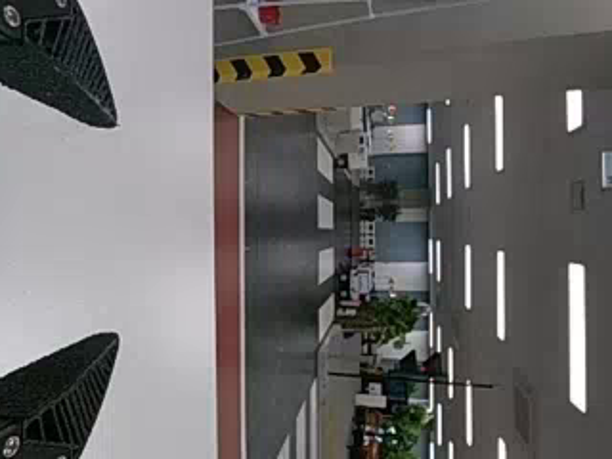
What is the distance between the camera and the point at (595, 377)? I need it in meters. Leave out the unit.
3.47
Checking: how far is the point at (519, 196) from my camera right now? I need it in meters. Leave out the unit.
5.38
is the point at (375, 50) nearer to camera compared to the point at (241, 201)
Write 1 for yes and 0 for no.
1
From where this photo was taken, how far away is the point at (306, 56)? I need it in meters. Leave out the unit.
2.16
What's the straight distance from the point at (519, 196) over to the point at (595, 377)? I need it in meters. Leave out the unit.
2.53
What's the depth of the point at (370, 289) in this frame? I need it in meters. Leave out the unit.
8.58
What is the true 3D distance from the point at (496, 134) to the point at (375, 50)? I need it in meters. Leave out the unit.
4.82
Compute the depth of the point at (496, 134) in camera coordinates. I need it in meters. Leave out the unit.
6.24
